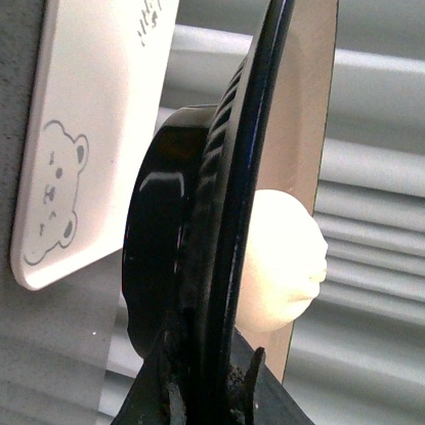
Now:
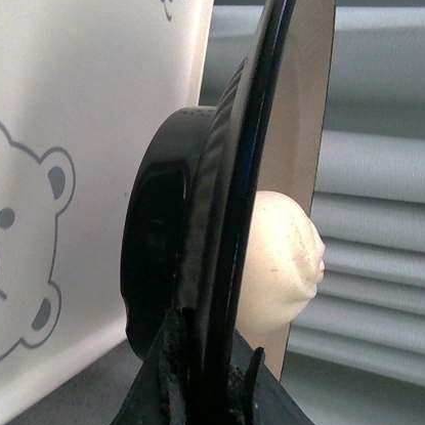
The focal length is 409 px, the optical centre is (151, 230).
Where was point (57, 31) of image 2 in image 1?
[86, 71]
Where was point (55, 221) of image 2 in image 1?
[77, 176]
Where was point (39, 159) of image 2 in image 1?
[74, 141]
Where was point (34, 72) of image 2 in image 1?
[75, 95]
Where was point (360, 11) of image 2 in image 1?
hidden
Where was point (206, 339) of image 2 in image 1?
on the gripper
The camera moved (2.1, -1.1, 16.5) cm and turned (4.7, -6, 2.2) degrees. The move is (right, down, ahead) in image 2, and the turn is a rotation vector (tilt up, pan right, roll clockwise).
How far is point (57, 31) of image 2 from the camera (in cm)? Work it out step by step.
Match in image 1: (86, 71)
Lens distortion: small
With the camera's turn undone = (86, 71) rotated by (-4.7, 6, -2.2) degrees = (125, 112)
Parallax in y = 112 - 31 = 81 px
Pixels from centre = 112 - 230 = -118 px
Depth = (focal length * move down - pixels from centre * move ahead) / parallax = (409 * (-1.1) - (-118) * 16.5) / 81 = (-449.9 - (-1947)) / 81 = 1497.1 / 81 = 18.5 cm
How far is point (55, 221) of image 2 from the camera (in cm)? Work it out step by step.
Match in image 1: (77, 176)
Lens distortion: small
With the camera's turn undone = (77, 176) rotated by (-4.7, 6, -2.2) degrees = (120, 212)
Parallax in x = 120 - 55 = 65 px
Pixels from centre = 120 - 151 = -31 px
Depth = (focal length * move right - pixels from centre * move ahead) / parallax = (409 * 2.1 - (-31) * 16.5) / 65 = (858.9 - (-511.5)) / 65 = 1370.4 / 65 = 21.1 cm
